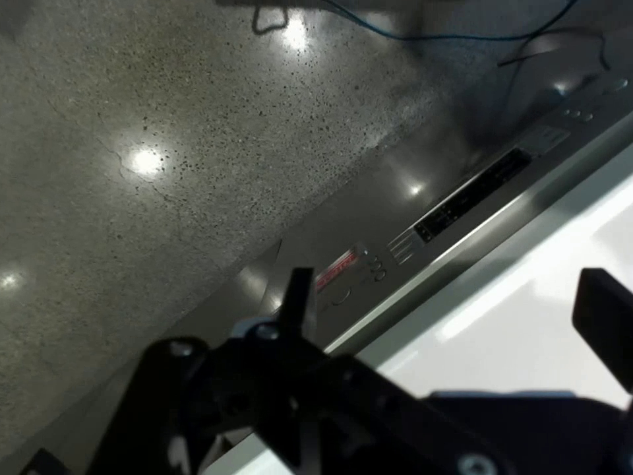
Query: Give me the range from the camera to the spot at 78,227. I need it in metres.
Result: 1.184 metres
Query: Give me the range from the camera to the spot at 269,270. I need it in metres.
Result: 0.880 metres
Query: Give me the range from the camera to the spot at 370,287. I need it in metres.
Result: 0.413 metres
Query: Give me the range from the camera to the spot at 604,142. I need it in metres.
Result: 0.361 metres
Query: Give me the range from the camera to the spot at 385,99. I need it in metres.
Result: 1.116 metres
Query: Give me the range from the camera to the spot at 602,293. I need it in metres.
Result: 0.137 metres
